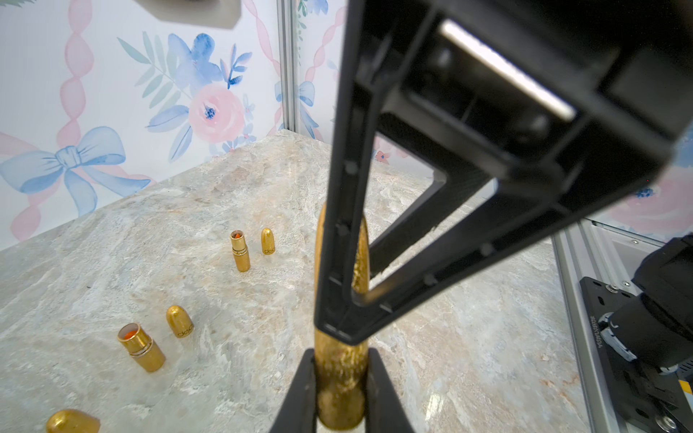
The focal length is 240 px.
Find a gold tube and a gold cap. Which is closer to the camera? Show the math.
Gold tube: at (239, 247), depth: about 31.8 cm
Gold cap: at (179, 320), depth: about 25.9 cm
Compare the depths: 25.9 < 31.8
Closer: gold cap
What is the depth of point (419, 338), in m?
0.296
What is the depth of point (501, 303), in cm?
34.4
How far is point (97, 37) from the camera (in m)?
0.357
